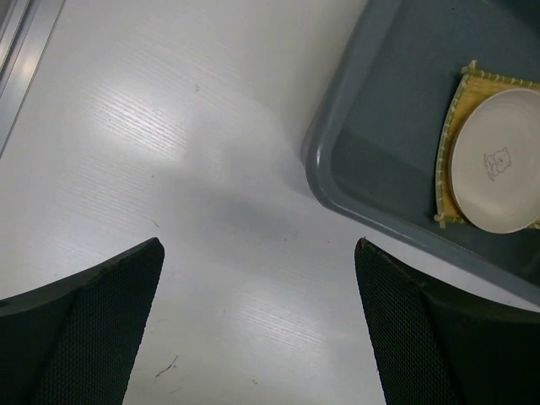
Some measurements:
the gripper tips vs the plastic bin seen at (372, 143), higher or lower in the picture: lower
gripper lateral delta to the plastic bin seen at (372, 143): 5.5 inches to the right
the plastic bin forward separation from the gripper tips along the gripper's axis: 10.4 inches
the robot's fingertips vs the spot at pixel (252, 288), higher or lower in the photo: higher
